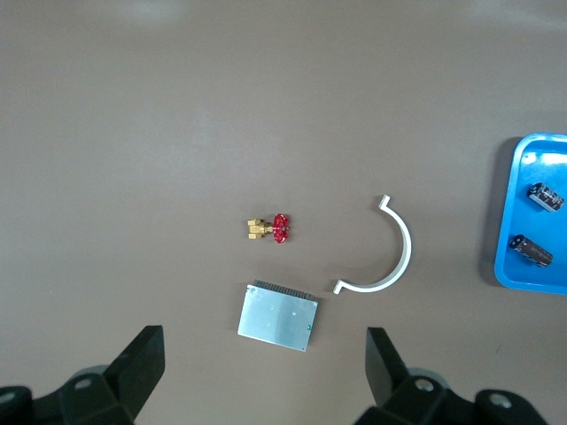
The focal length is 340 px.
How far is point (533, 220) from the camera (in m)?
0.591
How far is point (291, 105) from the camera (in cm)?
61.3
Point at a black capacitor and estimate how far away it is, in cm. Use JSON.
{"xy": [520, 243], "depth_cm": 57.5}
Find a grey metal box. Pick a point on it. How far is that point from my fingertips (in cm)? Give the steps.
Where the fingertips would meet: at (264, 345), depth ≈ 16.4 cm
Grey metal box: at (278, 313), depth ≈ 62.0 cm
Ahead = object depth − fingertip depth = 62.0 − 16.4 = 45.6 cm
Right of the fingertips ≈ -0.4 cm
Down from the fingertips ≈ 11.4 cm
Distance = √(ahead² + right² + down²) = √(45.6² + (-0.4)² + 11.4²) = 47.0 cm
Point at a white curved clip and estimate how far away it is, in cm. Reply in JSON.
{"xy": [396, 274], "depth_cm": 60.5}
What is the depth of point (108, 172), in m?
0.660
